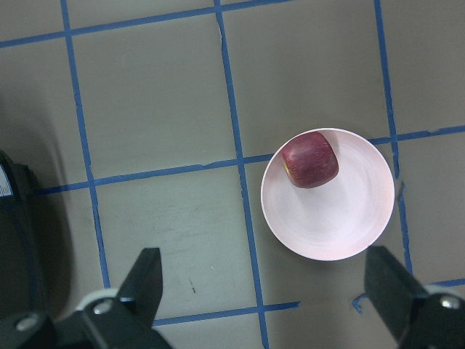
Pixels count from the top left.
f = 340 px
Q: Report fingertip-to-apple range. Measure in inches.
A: 12.1in
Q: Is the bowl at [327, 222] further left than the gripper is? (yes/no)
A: No
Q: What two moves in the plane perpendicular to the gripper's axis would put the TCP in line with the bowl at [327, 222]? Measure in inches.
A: Right 4.6in / down 4.3in
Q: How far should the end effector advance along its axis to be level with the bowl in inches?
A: 13.9in
